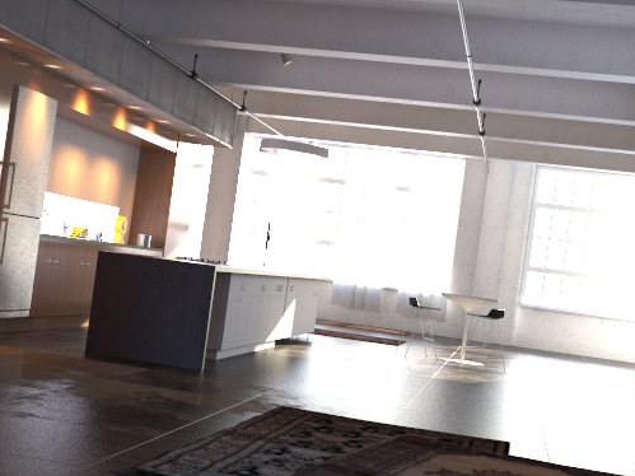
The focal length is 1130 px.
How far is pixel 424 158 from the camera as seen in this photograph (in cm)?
2376

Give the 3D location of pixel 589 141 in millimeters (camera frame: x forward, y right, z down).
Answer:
(17716, 4193, -1482)

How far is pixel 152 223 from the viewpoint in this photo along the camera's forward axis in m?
16.1

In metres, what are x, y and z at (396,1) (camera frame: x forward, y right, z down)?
(12.04, 0.83, -2.50)

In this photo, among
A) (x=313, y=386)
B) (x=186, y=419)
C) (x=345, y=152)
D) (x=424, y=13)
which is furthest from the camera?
(x=345, y=152)

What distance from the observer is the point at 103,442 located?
589 cm

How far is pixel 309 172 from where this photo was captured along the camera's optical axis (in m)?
24.1

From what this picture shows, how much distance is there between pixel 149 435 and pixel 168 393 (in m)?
1.95

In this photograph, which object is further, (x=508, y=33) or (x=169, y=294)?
(x=508, y=33)

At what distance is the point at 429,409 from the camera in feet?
31.5

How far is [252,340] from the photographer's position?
41.8ft

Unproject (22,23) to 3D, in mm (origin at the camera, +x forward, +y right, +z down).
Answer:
(9614, -2550, -1851)

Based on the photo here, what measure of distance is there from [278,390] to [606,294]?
1514cm

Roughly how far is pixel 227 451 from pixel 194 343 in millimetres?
4238

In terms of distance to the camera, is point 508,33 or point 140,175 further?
point 140,175

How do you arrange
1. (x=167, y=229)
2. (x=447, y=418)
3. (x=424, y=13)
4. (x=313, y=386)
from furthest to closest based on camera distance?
(x=167, y=229) > (x=424, y=13) > (x=313, y=386) > (x=447, y=418)

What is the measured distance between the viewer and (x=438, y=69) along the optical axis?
1525 centimetres

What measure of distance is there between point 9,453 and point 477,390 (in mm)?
7522

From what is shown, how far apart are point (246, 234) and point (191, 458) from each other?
61.8 feet

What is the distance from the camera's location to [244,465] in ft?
18.6

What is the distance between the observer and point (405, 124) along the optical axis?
18200 millimetres

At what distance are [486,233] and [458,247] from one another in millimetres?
646

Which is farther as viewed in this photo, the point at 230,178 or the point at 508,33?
the point at 230,178
